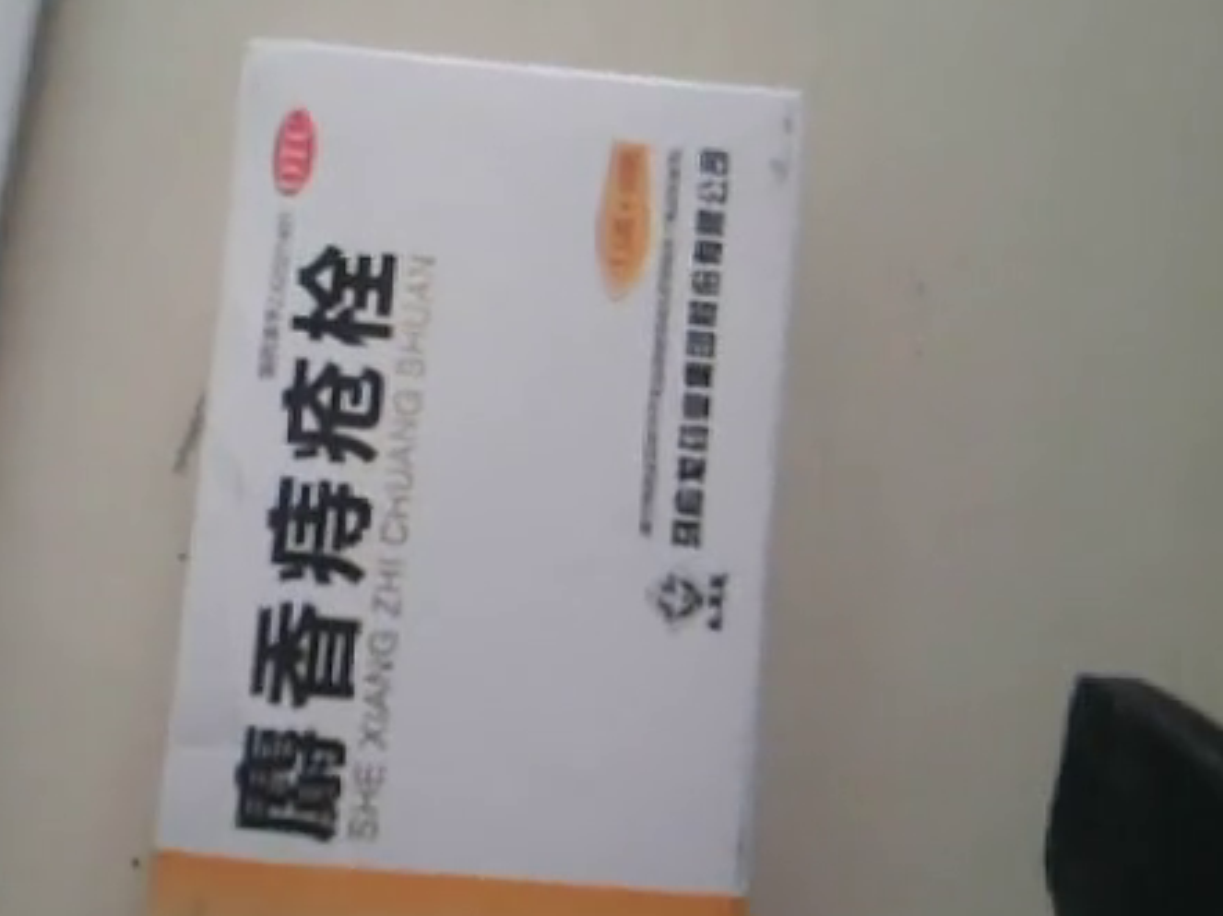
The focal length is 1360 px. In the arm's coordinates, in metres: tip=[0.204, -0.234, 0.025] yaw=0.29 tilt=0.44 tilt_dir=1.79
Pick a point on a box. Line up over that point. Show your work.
Box: pixel (504, 521)
Where the gripper would land: (542, 766)
Error right in the image ≈ -0.004 m
Error up in the image ≈ 0.022 m
Image right, in the arm's axes = (cos(yaw), sin(yaw)) = (cos(0.29), sin(0.29)) = (0.958, 0.286)
Image up, in the arm's axes = (-sin(yaw), cos(yaw)) = (-0.286, 0.958)
Move = error right · image right + error up · image up = -0.004 · (0.958, 0.286) + 0.022 · (-0.286, 0.958) = (-0.010, 0.020) m
Goal = tip + move = (0.204, -0.234) + (-0.010, 0.020) = (0.194, -0.214) m
Distance to move = √((-0.010)² + 0.020²) = 0.022 m
Lined up to begin with (within 0.02 m)? 0.022 ≥ 0.02, so no
